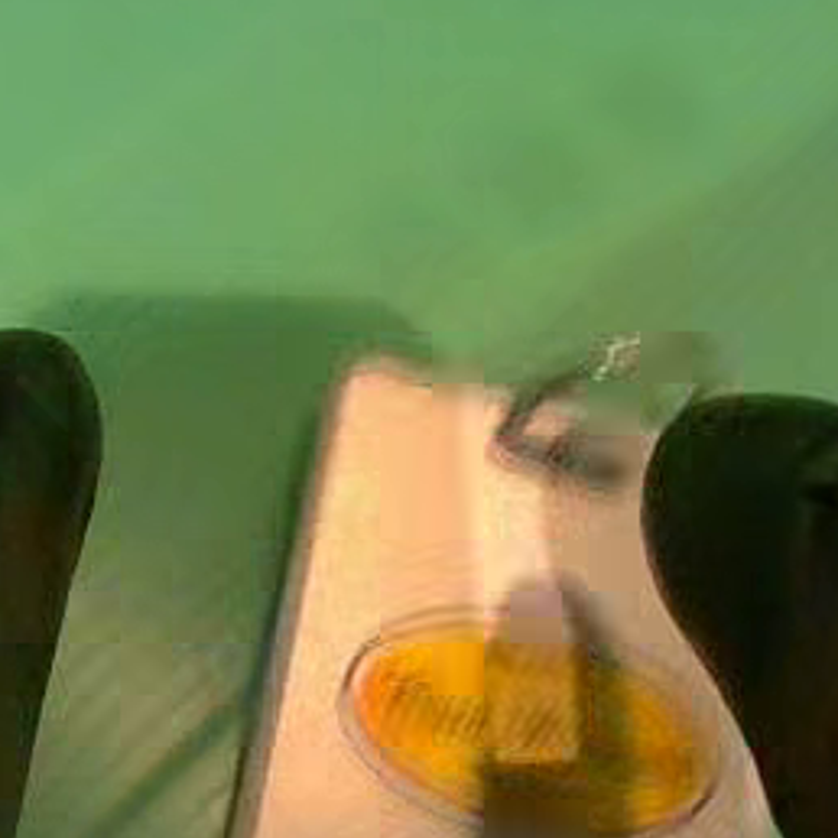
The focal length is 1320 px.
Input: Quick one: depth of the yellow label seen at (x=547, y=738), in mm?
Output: 114mm
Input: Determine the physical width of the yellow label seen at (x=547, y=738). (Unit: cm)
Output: 1.6cm
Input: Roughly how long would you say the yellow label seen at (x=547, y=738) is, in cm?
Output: 3.2cm
